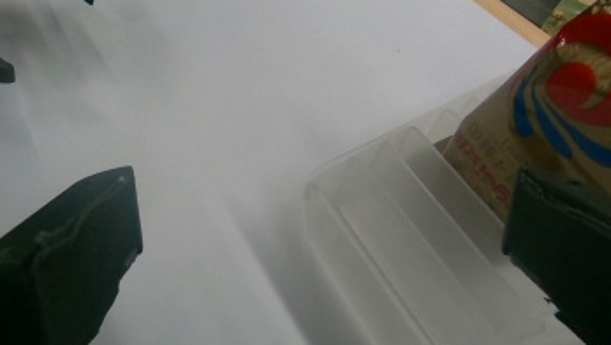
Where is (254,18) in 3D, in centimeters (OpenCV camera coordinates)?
(-5.1, -15.4, 37.5)

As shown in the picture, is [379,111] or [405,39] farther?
[405,39]

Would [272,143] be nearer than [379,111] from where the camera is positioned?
Yes

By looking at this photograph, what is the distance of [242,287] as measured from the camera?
0.247m

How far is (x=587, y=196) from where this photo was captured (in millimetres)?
77

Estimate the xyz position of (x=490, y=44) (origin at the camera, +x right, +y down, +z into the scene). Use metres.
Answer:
(0.187, -0.129, 0.389)

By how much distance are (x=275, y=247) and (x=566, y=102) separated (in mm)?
183

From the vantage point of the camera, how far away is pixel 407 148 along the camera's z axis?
0.789ft

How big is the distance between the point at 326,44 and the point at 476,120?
0.206m

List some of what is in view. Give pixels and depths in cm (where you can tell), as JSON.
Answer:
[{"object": "rack", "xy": [407, 238]}, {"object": "packet", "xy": [585, 113], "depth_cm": 14.5}]

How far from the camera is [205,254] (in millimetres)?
255

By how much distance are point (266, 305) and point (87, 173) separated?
0.535ft

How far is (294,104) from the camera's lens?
326 millimetres

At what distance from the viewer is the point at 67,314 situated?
6.2 centimetres

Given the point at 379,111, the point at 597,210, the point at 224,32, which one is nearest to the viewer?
the point at 597,210

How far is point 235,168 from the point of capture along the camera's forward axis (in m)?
0.290

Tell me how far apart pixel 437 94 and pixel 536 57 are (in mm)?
194

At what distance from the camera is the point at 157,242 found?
25.6 centimetres
